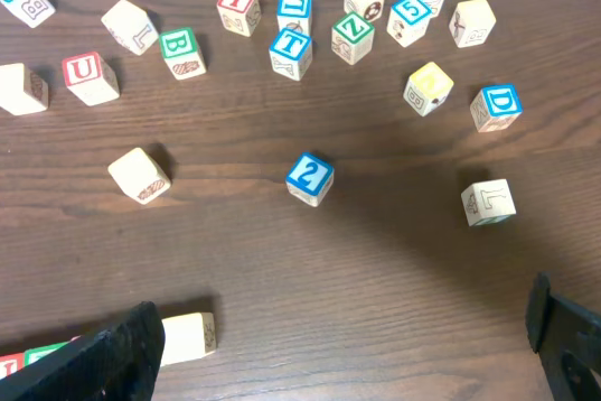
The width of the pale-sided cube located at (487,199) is four centimetres.
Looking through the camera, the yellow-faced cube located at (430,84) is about thirty-two centimetres away.
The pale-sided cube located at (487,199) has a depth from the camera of twenty-nine centimetres.
